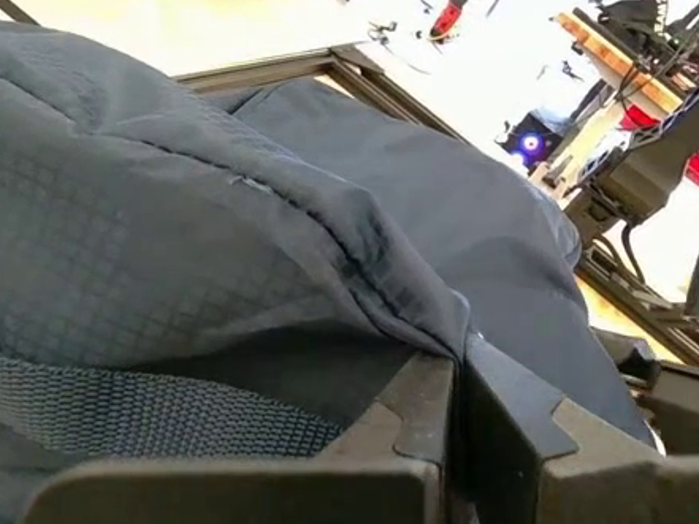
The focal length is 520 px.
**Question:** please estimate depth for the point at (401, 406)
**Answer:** approx. 7.1 cm

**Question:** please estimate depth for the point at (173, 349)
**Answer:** approx. 10.5 cm

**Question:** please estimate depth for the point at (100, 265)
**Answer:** approx. 10.7 cm

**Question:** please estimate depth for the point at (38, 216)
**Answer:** approx. 11.2 cm

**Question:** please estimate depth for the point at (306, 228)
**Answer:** approx. 9.7 cm

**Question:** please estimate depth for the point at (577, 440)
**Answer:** approx. 5.9 cm

